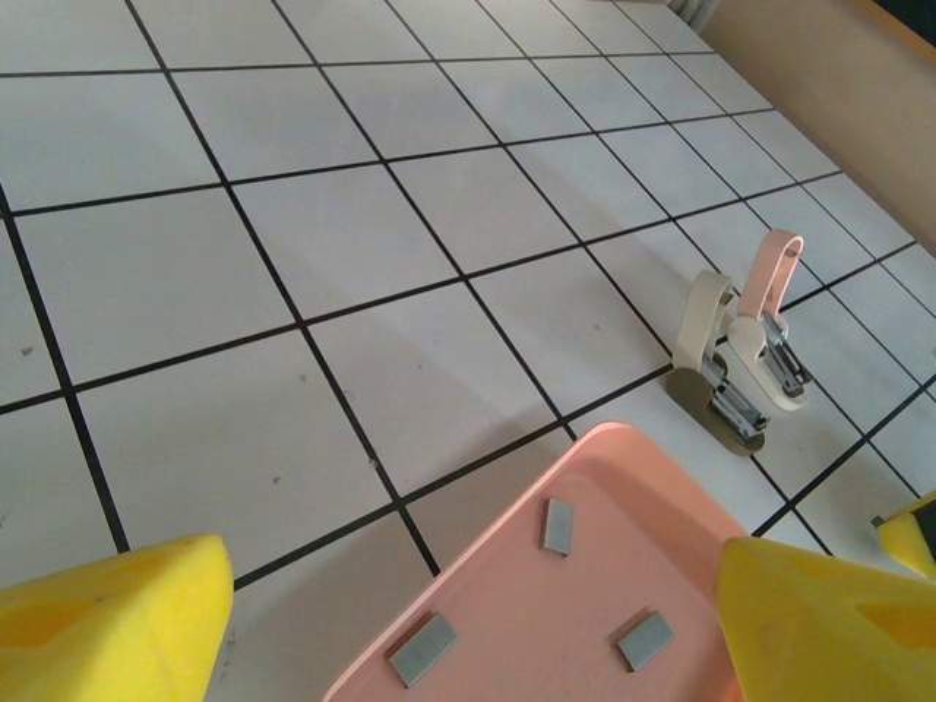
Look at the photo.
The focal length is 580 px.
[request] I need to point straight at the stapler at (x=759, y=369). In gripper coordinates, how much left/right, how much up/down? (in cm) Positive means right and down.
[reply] [18.5, 10.0]
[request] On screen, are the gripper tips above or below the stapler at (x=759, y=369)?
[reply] Below.
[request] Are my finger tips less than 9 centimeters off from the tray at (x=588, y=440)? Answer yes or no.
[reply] No.
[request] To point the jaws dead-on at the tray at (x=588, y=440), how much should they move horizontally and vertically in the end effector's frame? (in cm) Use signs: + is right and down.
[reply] [5.3, 7.9]
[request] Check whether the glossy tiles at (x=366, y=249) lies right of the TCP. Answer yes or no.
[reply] No.
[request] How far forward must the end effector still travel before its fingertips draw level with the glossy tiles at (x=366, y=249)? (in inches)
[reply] 9.7
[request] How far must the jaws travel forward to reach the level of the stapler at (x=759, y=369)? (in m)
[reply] 0.257
